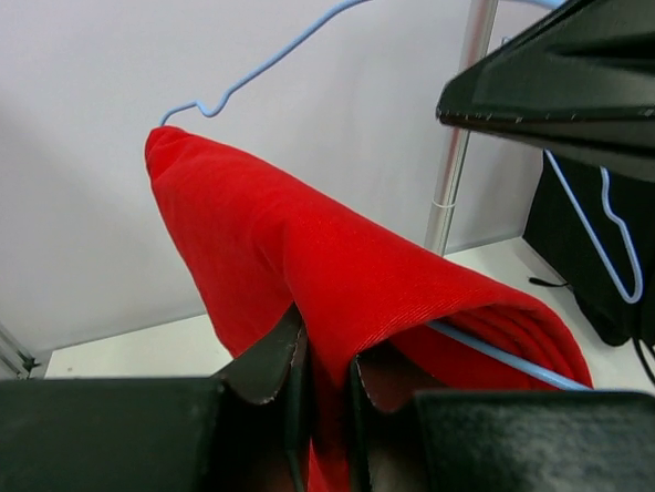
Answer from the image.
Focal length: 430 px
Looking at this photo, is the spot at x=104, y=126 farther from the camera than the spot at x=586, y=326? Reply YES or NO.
NO
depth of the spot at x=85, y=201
I'd estimate 0.569 metres.
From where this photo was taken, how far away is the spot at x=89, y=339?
I'd say 0.712 metres.
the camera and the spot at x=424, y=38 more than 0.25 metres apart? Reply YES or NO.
YES
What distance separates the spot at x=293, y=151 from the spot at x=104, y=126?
roughly 0.238 metres
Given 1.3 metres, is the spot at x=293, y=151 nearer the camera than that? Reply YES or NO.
YES
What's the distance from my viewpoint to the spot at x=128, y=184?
Roughly 0.571 metres.
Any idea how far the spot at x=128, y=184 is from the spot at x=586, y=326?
Around 0.658 metres.
